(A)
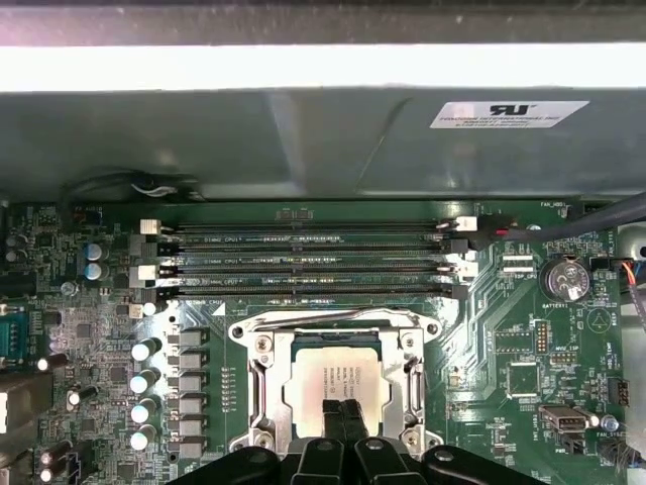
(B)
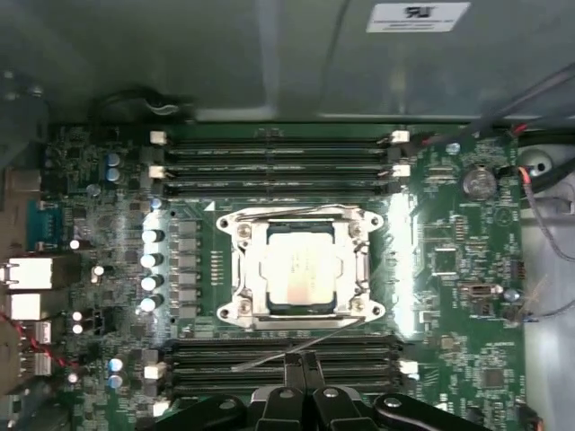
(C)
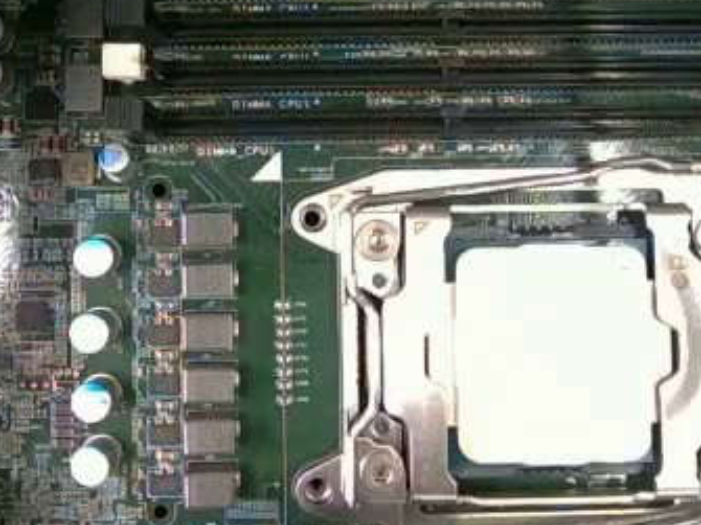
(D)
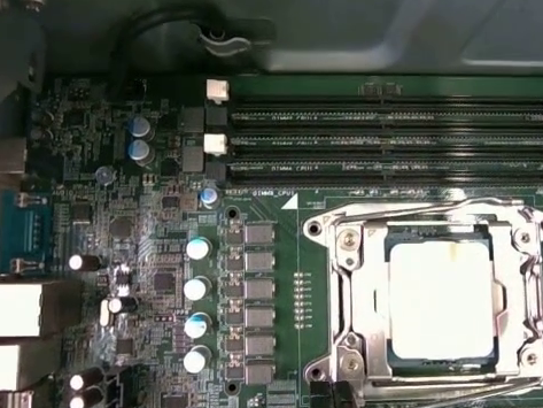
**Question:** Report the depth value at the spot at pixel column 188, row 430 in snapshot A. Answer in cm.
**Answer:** ~18.3 cm.

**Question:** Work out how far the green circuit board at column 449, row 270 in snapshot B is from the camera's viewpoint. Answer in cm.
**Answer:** ~22.4 cm.

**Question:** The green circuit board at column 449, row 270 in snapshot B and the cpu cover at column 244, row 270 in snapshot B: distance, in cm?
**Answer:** ~12.9 cm.

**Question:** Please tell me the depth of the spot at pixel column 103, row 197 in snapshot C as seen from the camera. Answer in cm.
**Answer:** ~16.8 cm.

